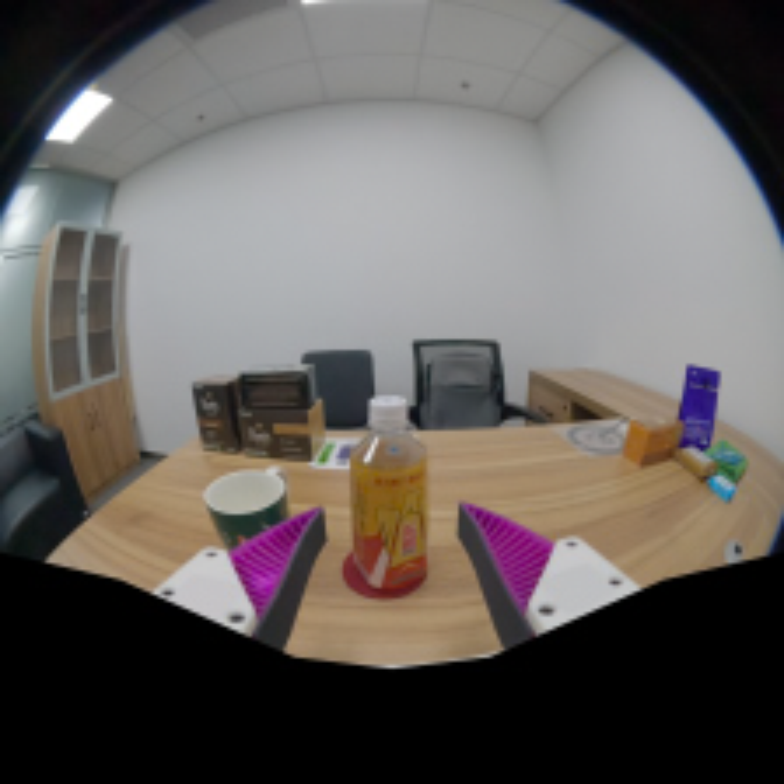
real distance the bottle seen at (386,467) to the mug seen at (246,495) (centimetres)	19.8
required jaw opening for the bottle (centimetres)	5.8
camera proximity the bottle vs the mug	bottle
